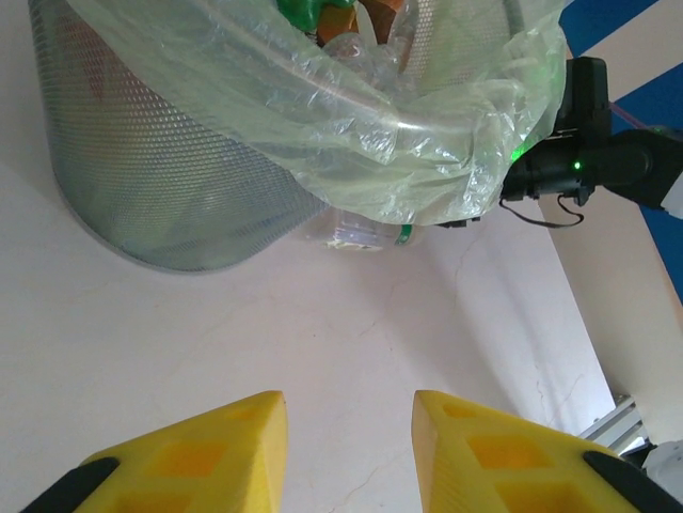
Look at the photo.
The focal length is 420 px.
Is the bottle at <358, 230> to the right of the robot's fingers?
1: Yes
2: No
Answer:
1
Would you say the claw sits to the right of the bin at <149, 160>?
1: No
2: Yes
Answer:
2
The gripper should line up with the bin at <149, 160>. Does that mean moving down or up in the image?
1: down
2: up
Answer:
2
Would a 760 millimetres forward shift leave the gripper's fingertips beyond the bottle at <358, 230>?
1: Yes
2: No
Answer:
1
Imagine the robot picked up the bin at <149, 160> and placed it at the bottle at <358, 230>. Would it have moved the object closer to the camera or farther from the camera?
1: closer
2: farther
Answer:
2
